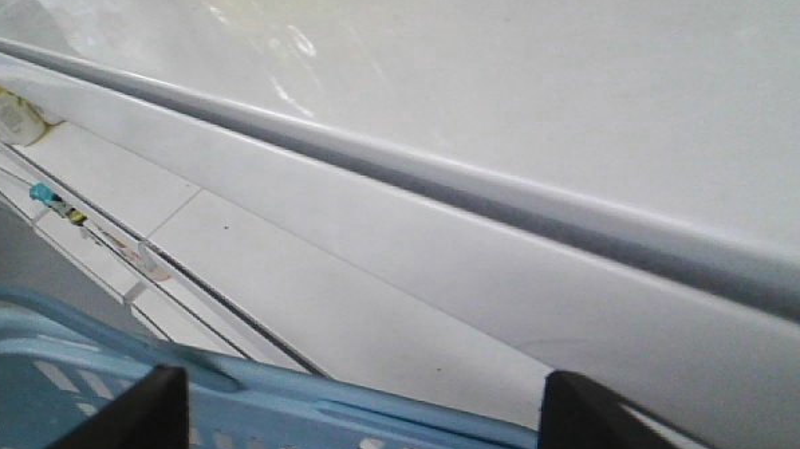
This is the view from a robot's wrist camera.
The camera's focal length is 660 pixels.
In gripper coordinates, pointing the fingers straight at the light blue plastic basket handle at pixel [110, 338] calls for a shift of 7.9 centimetres left and 2.6 centimetres down.
